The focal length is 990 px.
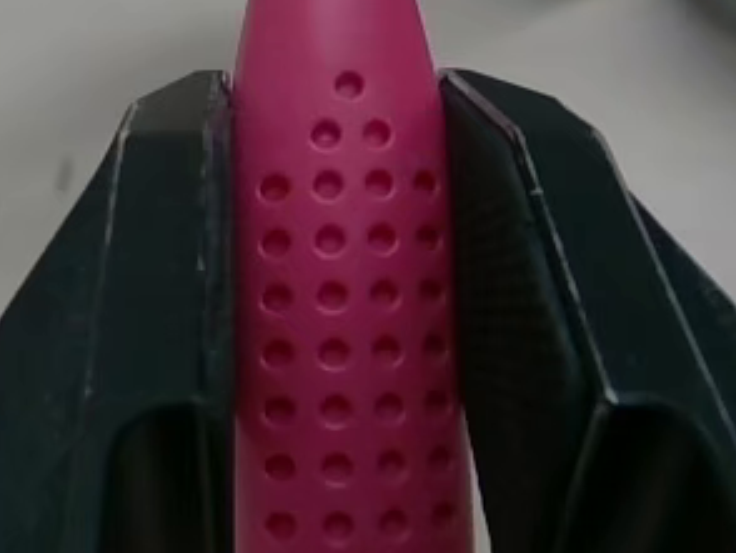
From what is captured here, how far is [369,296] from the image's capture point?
81 mm

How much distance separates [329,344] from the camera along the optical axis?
0.082 m

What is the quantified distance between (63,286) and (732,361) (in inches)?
1.66

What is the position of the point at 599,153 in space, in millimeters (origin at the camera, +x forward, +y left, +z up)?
(73, -17, 9)

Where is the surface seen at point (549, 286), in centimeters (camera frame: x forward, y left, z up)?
(6.4, -1.1, 0.0)

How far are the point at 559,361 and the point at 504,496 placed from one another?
1.6cm

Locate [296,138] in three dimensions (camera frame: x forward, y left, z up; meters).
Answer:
(0.082, 0.006, 0.012)

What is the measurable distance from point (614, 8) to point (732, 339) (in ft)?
0.408

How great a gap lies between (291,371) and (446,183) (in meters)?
0.020

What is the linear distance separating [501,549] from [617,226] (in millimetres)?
25

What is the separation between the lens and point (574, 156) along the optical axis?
72 mm

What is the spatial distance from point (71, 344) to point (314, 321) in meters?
0.024

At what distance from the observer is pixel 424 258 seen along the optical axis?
82 mm

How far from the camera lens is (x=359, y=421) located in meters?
0.081

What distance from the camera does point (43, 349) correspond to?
6.1 cm

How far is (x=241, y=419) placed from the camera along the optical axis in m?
0.082

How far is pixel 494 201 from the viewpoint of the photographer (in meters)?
0.073

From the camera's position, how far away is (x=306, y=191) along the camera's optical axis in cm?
8.1
